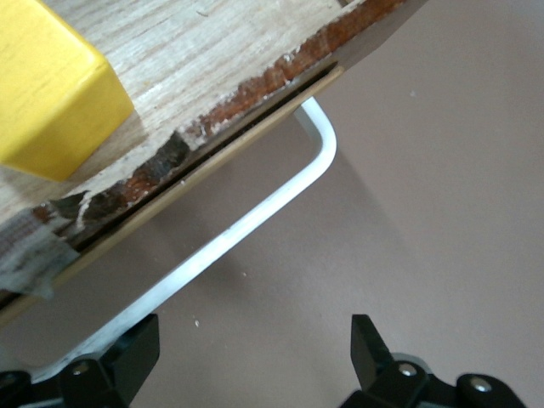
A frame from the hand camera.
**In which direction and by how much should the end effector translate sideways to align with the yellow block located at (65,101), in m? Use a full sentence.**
I need to move sideways to line up with the yellow block located at (65,101), and the move is 0.059 meters left.

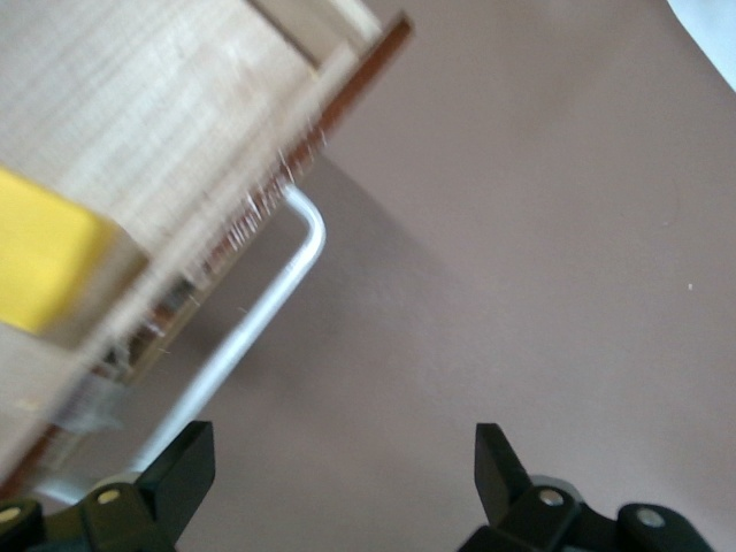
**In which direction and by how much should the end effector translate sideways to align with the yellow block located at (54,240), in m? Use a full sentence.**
I need to move sideways to line up with the yellow block located at (54,240), and the move is 0.106 meters left.

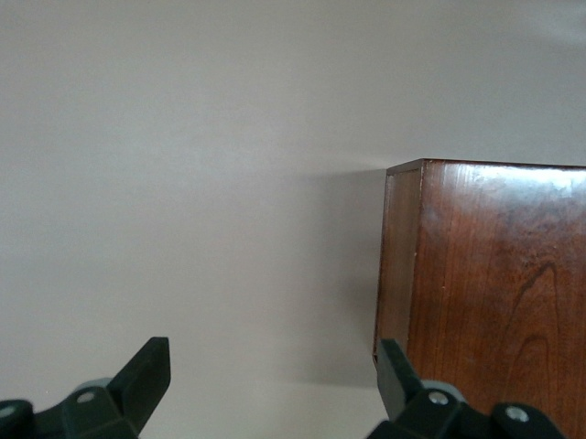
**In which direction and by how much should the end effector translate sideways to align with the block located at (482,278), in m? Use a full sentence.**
I need to move sideways to line up with the block located at (482,278), and the move is 0.232 meters right.

